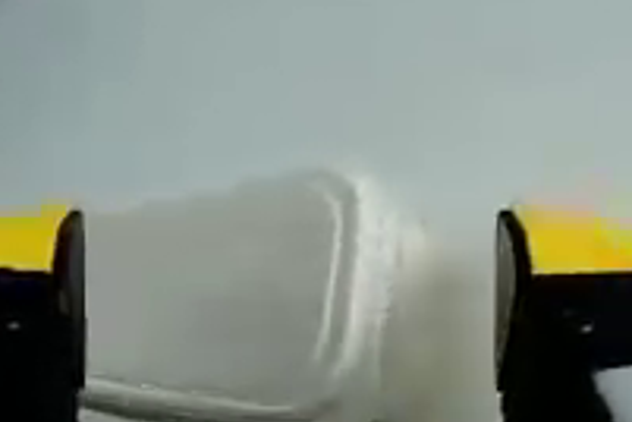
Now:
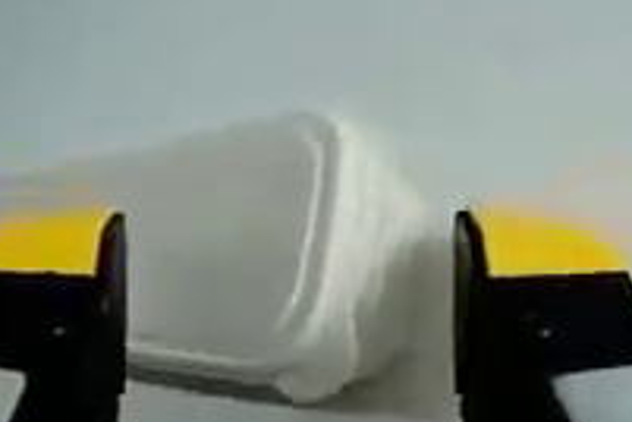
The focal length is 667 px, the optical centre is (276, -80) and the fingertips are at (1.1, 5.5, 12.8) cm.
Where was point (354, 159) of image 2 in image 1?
[372, 215]
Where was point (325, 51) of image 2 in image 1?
[339, 97]
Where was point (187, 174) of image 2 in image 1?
[216, 224]
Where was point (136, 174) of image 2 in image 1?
[168, 225]
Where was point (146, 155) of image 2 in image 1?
[166, 207]
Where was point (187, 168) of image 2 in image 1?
[216, 218]
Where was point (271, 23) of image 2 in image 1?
[287, 70]
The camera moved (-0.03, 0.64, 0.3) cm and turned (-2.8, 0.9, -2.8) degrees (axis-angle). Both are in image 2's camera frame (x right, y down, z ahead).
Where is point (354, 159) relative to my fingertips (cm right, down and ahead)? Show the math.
Same point in image 1: (372, 215)
Lens distortion: too large to triangulate
Depth by eye: about 11.5 cm
Right of the camera: about 1.4 cm
Down from the camera: about 4.3 cm
Offset = (right, down, depth) - fingertips = (1.4, 4.3, 11.5) - (1.1, 5.5, 12.8) = (0.3, -1.2, -1.3) cm
Between the fingers? maybe
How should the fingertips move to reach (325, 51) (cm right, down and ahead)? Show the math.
Same point in image 1: (339, 97)
Lens distortion: too large to triangulate
Depth by eye: about 19.4 cm
Right of the camera = (x - centre x) * depth / focal length = (325 - 276) * 19.4 / 667 = 1.4 cm
Down from the camera = (y - centre y) * depth / focal length = (51 - (-80)) * 19.4 / 667 = 3.8 cm
Offset = (right, down, depth) - fingertips = (1.4, 3.8, 19.4) - (1.1, 5.5, 12.8) = (0.3, -1.7, 6.6) cm
Between the fingers? no
